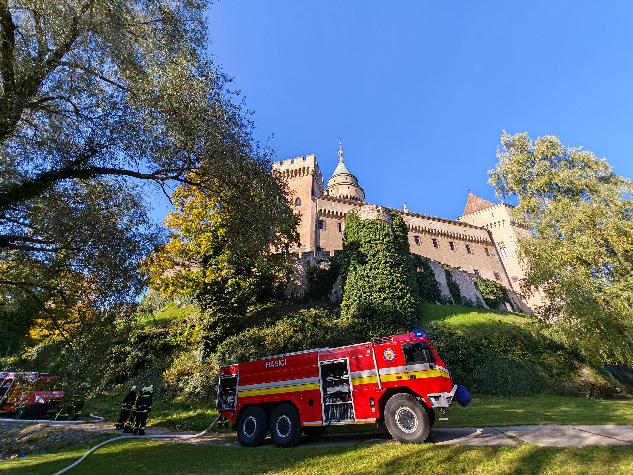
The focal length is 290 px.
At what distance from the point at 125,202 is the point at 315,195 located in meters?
28.5

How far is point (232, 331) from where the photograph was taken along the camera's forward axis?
15305 millimetres

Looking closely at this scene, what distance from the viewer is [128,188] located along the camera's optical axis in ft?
29.8

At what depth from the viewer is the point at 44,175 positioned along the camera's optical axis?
6348mm

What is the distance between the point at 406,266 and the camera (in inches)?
749

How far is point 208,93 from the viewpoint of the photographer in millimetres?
7699

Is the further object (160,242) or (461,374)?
(461,374)

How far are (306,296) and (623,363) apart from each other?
57.6 ft

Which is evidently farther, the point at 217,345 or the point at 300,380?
the point at 217,345

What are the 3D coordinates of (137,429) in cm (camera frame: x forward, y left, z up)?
(869, 529, -566)

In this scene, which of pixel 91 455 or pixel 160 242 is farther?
pixel 160 242

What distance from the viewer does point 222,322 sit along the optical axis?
592 inches

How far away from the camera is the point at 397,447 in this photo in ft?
18.2

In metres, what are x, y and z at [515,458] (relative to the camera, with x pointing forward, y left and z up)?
(4.50, -3.04, -3.38)

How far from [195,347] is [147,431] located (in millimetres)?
5549

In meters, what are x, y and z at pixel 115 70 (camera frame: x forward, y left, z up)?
(7.29, 4.96, 4.12)

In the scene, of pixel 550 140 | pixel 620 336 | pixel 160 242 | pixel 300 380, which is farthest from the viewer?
pixel 550 140

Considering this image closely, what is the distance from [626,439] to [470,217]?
48.9 meters

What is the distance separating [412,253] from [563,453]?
22016 mm

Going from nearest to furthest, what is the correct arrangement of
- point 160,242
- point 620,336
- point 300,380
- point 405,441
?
1. point 405,441
2. point 300,380
3. point 160,242
4. point 620,336

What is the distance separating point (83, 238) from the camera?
741 cm

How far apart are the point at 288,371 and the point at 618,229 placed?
59.9 ft

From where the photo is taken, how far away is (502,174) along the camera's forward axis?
21.7 meters
